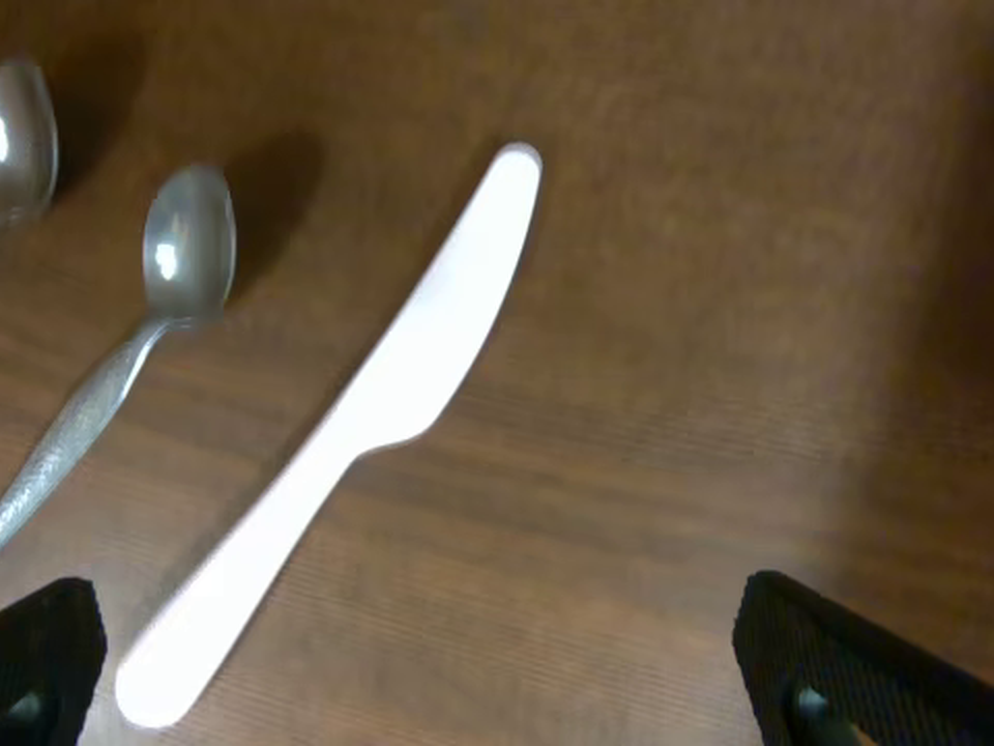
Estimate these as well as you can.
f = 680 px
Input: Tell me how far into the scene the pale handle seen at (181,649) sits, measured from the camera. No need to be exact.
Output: Maybe 18 centimeters.
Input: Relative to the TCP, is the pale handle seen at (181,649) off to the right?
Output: no
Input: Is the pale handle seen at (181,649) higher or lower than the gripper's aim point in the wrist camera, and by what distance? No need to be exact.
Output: The pale handle seen at (181,649) is 7 centimeters down.
